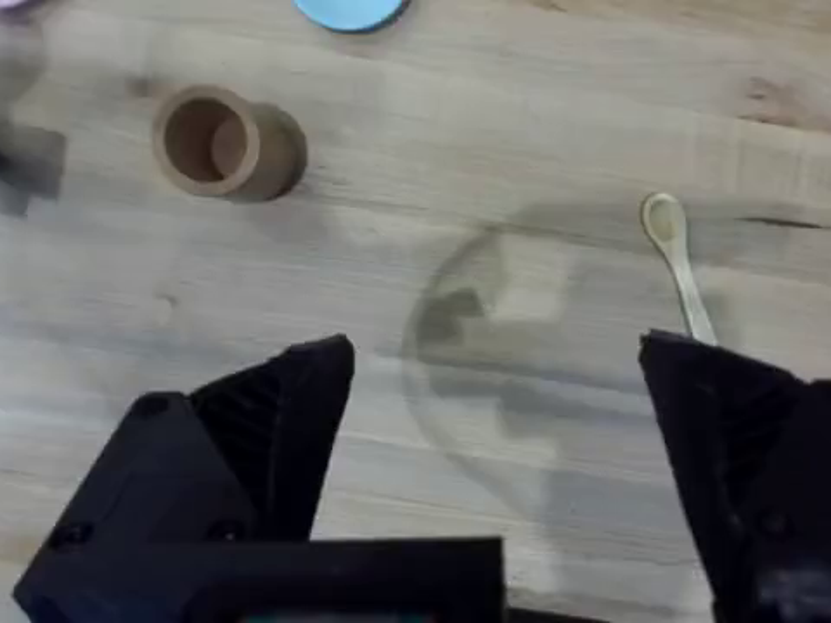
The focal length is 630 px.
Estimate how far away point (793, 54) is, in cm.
38.5
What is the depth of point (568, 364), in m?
0.404
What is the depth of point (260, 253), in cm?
39.6
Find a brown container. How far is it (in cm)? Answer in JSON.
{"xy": [215, 142], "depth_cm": 39.4}
